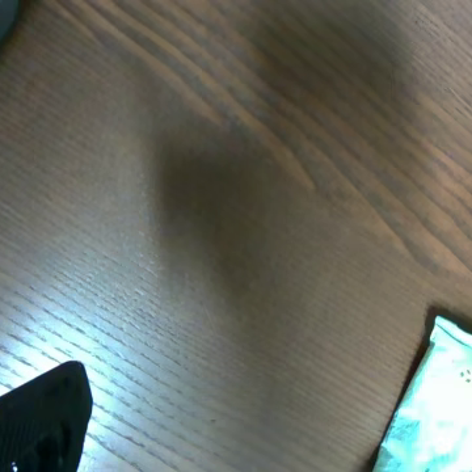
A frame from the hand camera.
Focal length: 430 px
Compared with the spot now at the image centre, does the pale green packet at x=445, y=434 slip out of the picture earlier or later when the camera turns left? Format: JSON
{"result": "earlier"}
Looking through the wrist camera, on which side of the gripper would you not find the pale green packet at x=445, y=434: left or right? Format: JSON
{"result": "left"}
